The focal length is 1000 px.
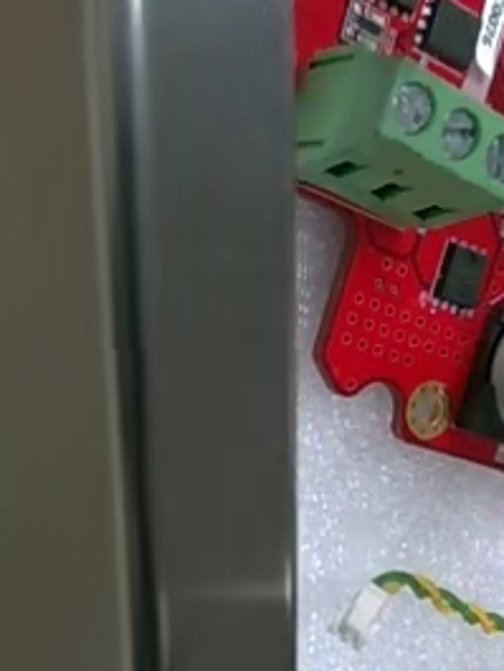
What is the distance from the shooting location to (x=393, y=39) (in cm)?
12.4

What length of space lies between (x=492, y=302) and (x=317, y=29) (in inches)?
1.75

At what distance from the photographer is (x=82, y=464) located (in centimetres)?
10.7

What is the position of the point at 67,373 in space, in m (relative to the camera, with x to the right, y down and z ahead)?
(-0.019, 0.004, 0.105)

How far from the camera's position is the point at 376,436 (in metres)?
0.137

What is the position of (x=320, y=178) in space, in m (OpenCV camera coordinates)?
(0.008, -0.017, 0.117)

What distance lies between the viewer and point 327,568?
0.136 meters

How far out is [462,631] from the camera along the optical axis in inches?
6.10

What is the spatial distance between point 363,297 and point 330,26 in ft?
0.102

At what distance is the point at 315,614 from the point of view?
136 millimetres

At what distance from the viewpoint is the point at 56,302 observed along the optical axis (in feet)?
0.339

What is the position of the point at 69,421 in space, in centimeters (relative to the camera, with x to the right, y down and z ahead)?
(-1.9, 0.9, 10.6)

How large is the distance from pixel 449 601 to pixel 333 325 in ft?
0.176

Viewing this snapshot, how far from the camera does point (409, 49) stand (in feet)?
0.411

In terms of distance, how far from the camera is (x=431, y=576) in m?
0.148
